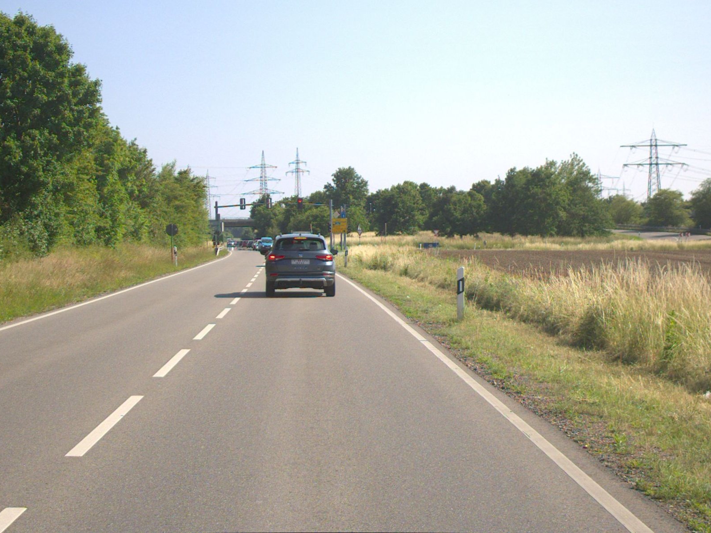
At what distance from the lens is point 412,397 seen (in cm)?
1430

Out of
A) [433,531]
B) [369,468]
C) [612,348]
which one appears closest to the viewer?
[433,531]

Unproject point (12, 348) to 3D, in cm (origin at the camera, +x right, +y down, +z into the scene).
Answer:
(-452, 107, 2002)

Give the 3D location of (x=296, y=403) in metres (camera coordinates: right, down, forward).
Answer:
(-0.53, 1.23, 13.78)

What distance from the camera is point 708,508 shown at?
8.57 metres

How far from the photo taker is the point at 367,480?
9543mm

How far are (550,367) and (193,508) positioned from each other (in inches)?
397

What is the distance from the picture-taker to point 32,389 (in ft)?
48.3

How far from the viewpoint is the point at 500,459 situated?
10461 mm

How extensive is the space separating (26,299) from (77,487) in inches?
938

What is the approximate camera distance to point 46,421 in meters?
12.3

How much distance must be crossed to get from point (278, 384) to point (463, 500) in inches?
272

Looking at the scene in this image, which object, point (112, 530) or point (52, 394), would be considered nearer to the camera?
point (112, 530)

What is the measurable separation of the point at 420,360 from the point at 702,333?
406cm

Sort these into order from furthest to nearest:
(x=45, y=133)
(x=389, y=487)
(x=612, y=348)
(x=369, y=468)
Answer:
(x=45, y=133), (x=612, y=348), (x=369, y=468), (x=389, y=487)

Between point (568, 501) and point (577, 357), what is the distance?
11.5m

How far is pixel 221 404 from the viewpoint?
1364cm

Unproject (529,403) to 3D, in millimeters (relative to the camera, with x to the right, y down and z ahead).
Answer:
(1601, 1259, 14057)

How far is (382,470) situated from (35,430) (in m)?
3.27

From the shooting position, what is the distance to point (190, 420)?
40.6 feet

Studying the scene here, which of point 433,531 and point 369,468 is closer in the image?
point 433,531

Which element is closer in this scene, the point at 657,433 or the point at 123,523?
the point at 123,523

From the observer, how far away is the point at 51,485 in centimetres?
930
